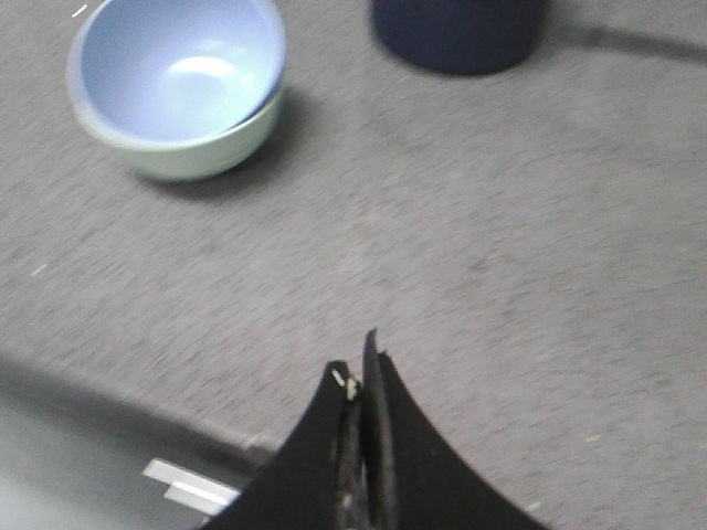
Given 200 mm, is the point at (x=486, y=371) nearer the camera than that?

No

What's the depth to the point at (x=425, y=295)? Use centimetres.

33.2

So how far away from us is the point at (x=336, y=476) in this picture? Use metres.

0.073

